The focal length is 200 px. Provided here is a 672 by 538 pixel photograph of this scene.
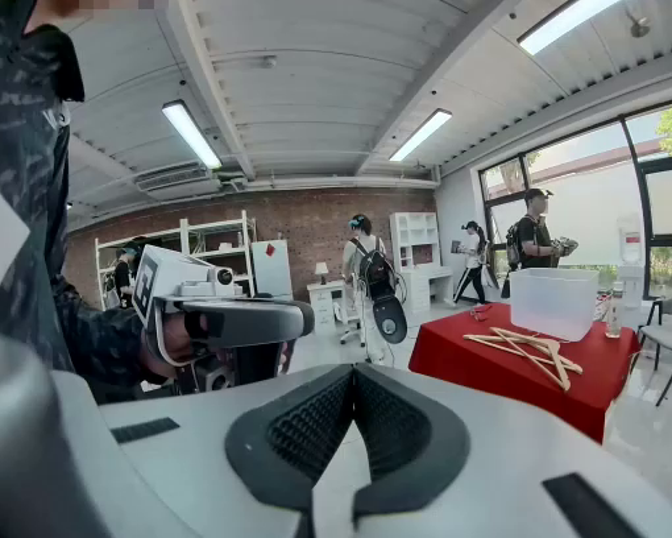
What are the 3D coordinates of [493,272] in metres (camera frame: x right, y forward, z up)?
(3.032, 3.185, -0.071)

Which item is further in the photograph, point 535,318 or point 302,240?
point 302,240

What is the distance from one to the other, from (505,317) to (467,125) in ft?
9.826

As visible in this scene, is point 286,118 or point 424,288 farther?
point 424,288

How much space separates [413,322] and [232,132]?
3.861 metres

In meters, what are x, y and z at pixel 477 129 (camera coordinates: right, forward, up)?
(2.150, 2.266, 2.187)

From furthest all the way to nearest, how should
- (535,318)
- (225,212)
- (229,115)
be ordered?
1. (225,212)
2. (229,115)
3. (535,318)

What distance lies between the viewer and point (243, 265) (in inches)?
139.97

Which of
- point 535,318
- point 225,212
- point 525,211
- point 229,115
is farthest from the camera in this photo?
point 225,212

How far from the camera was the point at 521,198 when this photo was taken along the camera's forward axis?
96.95 inches

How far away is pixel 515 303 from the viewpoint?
0.678 meters

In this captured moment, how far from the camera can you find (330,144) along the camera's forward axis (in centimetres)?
288.4

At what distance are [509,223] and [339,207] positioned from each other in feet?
10.879

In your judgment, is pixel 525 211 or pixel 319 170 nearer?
pixel 525 211

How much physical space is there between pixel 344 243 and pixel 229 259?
2.213 meters

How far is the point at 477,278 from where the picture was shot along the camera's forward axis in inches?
131.07

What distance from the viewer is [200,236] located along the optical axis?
338.7cm

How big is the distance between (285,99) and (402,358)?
10.705ft

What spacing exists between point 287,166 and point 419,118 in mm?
2401

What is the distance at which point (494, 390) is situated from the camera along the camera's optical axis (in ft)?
1.572

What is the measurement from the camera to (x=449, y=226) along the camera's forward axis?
13.160ft

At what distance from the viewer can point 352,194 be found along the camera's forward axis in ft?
13.136

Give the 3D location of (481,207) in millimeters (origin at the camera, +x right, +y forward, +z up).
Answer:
(2862, 3260, 1229)
